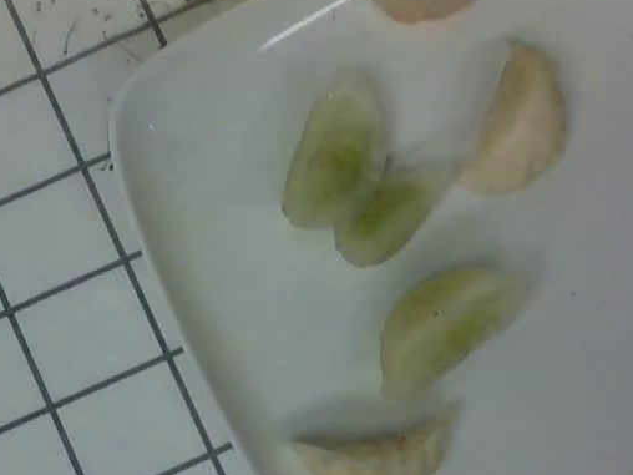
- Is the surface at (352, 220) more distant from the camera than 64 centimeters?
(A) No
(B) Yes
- A
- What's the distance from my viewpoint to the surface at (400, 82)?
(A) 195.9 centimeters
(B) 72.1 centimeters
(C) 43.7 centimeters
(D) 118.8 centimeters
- C
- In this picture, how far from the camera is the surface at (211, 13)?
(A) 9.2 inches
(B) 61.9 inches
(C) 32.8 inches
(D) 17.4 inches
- D
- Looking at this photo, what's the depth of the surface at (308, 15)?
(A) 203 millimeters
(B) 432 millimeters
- B
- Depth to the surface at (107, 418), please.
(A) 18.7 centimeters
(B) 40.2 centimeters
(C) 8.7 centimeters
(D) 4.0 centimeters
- B
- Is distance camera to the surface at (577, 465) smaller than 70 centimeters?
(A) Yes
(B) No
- A
